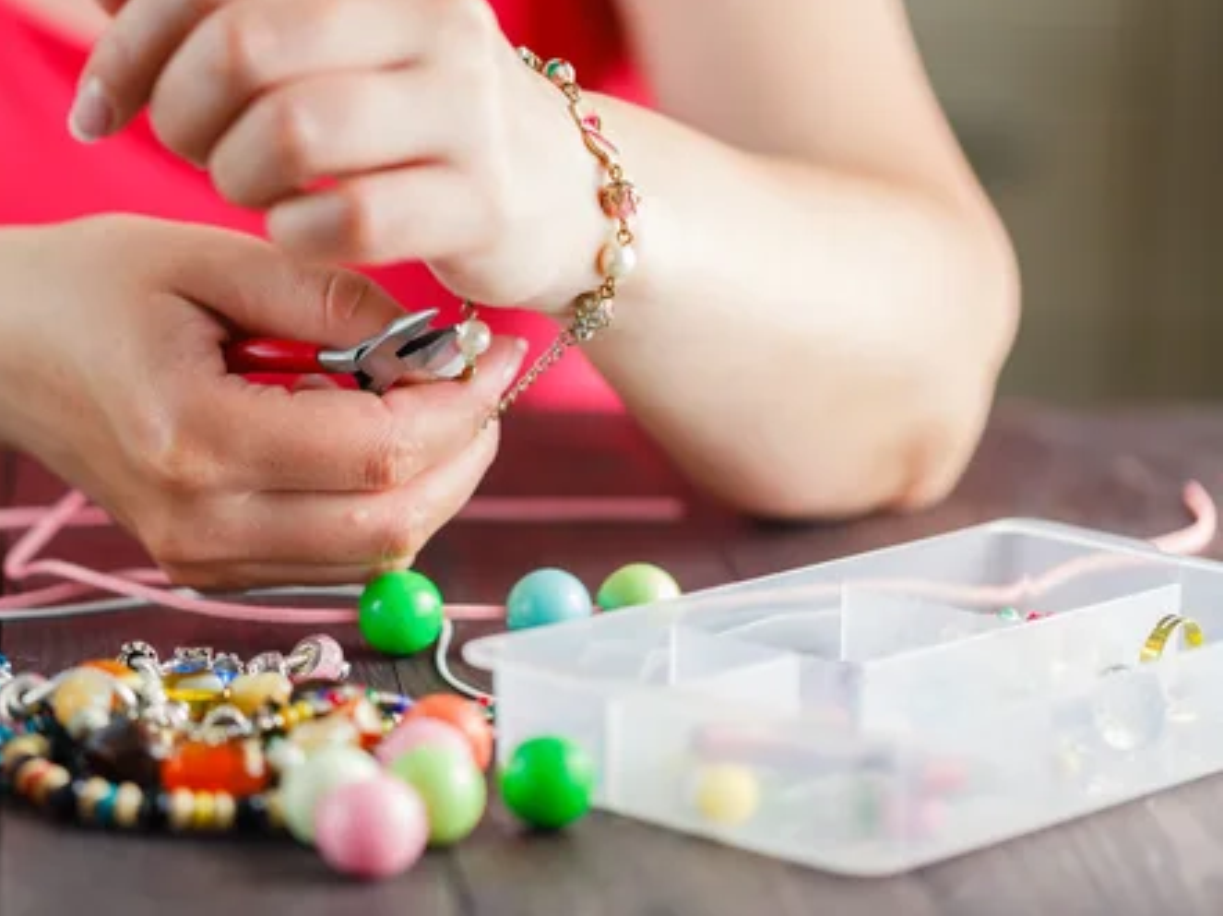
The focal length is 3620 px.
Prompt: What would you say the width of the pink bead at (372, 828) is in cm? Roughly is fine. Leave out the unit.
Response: 2

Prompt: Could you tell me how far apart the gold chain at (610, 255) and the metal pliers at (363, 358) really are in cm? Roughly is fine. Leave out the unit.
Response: 6

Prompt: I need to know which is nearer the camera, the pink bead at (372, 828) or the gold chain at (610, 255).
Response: pink bead

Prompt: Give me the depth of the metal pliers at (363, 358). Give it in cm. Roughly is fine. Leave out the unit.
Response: 83

